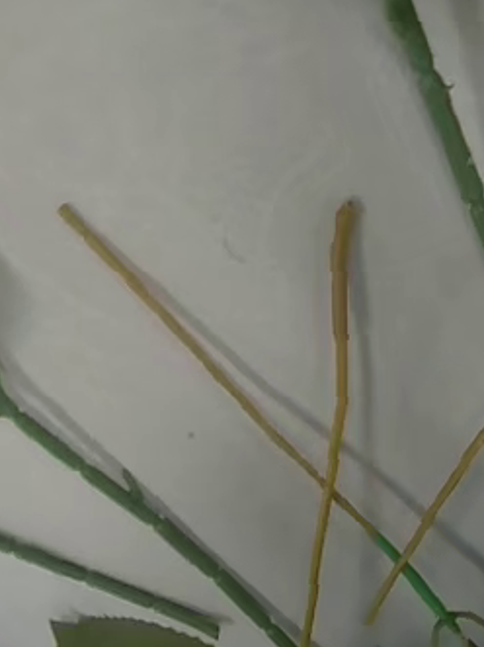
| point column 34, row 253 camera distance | 240mm |
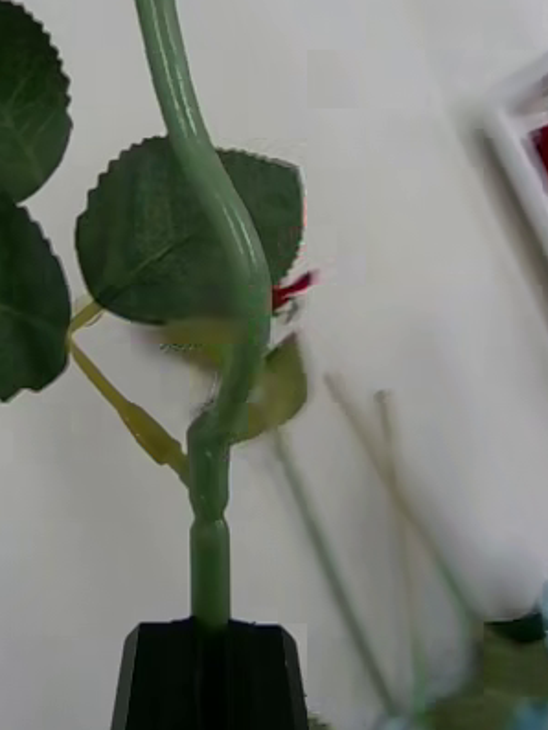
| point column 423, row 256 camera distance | 595mm |
